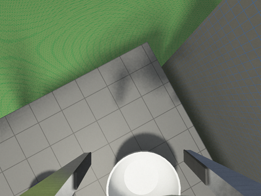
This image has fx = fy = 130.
The bowl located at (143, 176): nearer than 2.9 in to the end effector's fingertips? (yes/no)
No

